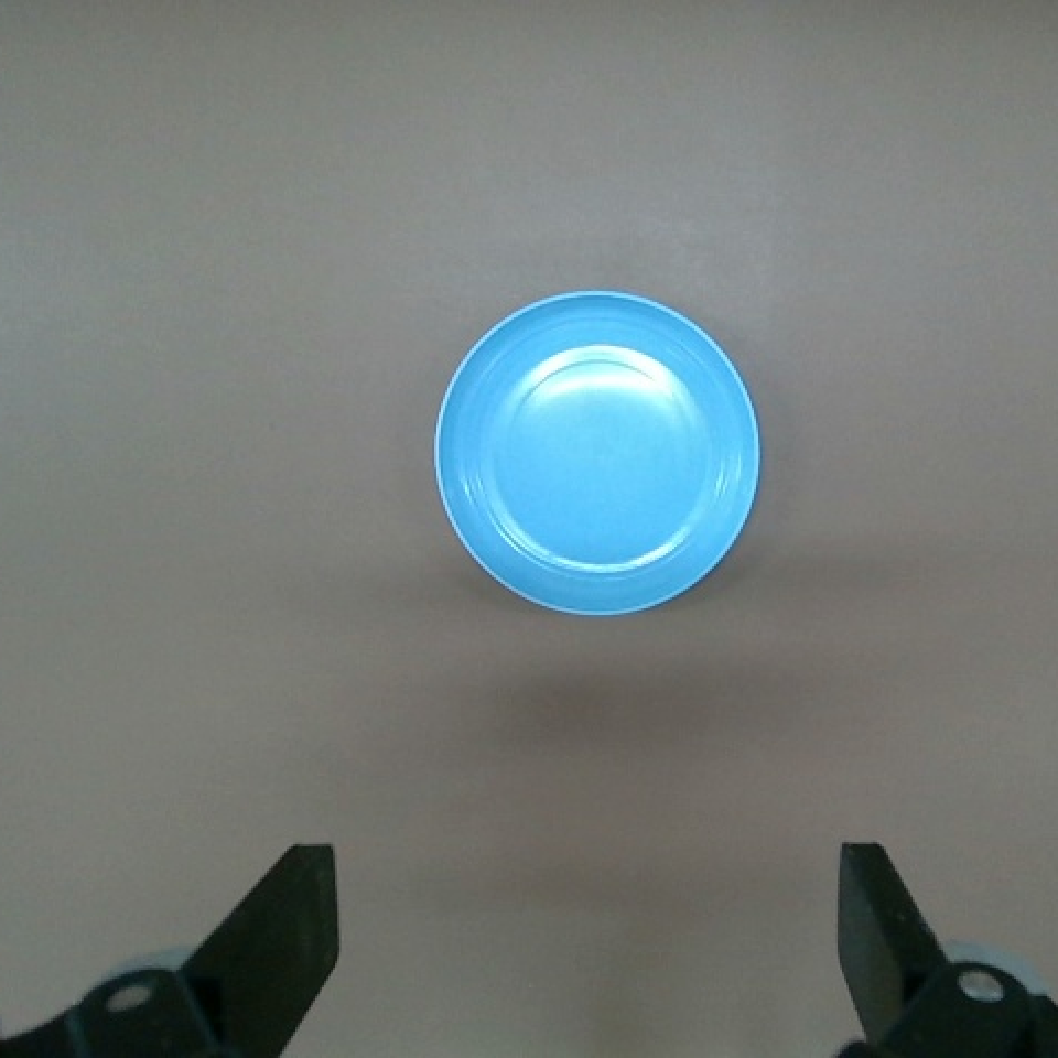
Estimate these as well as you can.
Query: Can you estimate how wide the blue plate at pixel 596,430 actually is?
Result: ~19.5 cm.
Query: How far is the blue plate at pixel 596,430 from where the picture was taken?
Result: ~53.4 cm.
